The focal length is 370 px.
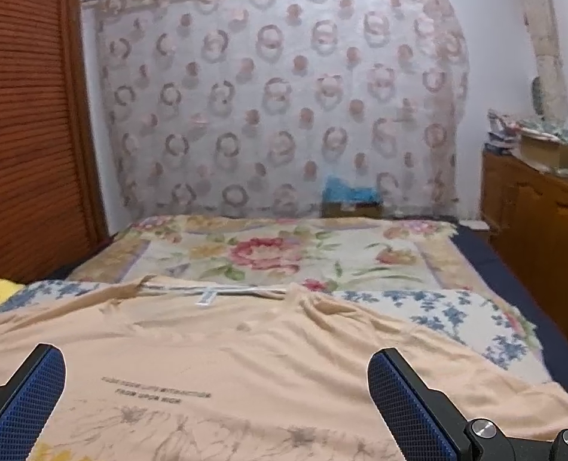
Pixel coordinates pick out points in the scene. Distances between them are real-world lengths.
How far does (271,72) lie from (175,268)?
134.6 centimetres

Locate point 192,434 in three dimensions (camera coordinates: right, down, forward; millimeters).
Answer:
(-68, 166, 260)

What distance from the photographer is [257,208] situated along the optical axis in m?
2.254

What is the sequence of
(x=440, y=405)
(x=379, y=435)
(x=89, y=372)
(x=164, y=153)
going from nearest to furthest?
1. (x=440, y=405)
2. (x=379, y=435)
3. (x=89, y=372)
4. (x=164, y=153)

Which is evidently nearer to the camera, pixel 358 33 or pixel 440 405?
pixel 440 405

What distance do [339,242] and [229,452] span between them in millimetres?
1155

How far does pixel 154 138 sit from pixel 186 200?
44.5 cm

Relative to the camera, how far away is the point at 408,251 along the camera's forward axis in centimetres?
126.5

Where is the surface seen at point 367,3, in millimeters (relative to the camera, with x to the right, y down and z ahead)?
(538, -1295, 1805)

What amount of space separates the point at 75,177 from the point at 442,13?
2.138m

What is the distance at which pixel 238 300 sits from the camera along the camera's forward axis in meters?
0.461

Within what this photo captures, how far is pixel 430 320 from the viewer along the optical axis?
415mm

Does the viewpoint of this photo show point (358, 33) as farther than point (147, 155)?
No

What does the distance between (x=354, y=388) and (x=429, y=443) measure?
0.827ft

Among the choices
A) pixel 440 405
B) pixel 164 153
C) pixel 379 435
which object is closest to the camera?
pixel 440 405

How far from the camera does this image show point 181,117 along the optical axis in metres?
2.092

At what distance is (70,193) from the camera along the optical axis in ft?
3.916

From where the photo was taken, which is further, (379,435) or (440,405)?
(379,435)

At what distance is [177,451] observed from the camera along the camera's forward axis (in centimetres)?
24.1

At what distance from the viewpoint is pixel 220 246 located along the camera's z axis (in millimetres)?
1367

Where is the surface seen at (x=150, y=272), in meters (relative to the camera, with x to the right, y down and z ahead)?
(-0.429, 0.135, 1.133)

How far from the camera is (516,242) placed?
1664 millimetres

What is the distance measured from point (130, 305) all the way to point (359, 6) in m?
2.062
